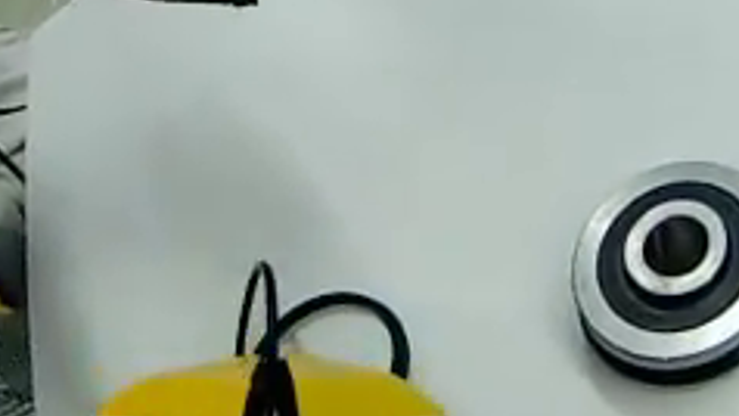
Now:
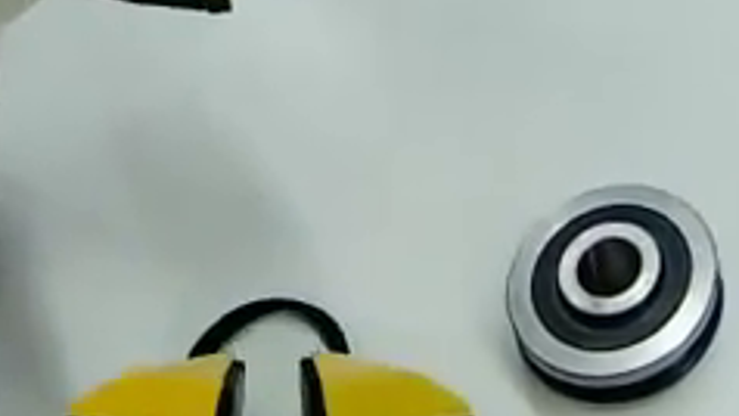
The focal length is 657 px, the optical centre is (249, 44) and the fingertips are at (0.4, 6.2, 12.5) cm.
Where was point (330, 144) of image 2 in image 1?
[369, 133]
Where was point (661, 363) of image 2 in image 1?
[727, 344]
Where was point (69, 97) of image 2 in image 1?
[104, 97]
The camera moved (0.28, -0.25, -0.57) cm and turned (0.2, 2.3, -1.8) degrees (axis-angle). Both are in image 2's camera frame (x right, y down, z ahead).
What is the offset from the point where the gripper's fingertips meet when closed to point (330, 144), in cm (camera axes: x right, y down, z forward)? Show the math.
Same point in image 1: (369, 133)
Lens distortion: small
With the camera's turn undone = (369, 133) rotated by (-0.2, -2.3, 1.8) degrees = (339, 138)
Parallax in x = 339 - 330 = 9 px, too small to triangulate
Estimated depth ≈ 20.1 cm
Right of the camera = (x - centre x) * depth / focal length = (330 - 249) * 20.1 / 657 = 2.5 cm
Down from the camera = (y - centre y) * depth / focal length = (144 - 44) * 20.1 / 657 = 3.1 cm
Offset = (right, down, depth) - fingertips = (2.5, 3.1, 20.1) - (0.4, 6.2, 12.5) = (2.1, -3.1, 7.6) cm
If I closed now, would that point be between the fingertips? no
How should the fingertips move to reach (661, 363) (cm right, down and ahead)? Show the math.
Same point in image 1: (727, 344)
Lens distortion: too large to triangulate
Estimated depth ≈ 8.6 cm
Right of the camera ≈ 7.0 cm
Down from the camera ≈ 5.4 cm
Offset = (right, down, depth) - fingertips = (7.0, 5.4, 8.6) - (0.4, 6.2, 12.5) = (6.6, -0.8, -3.9) cm
If I closed now, would that point be between the fingertips? no
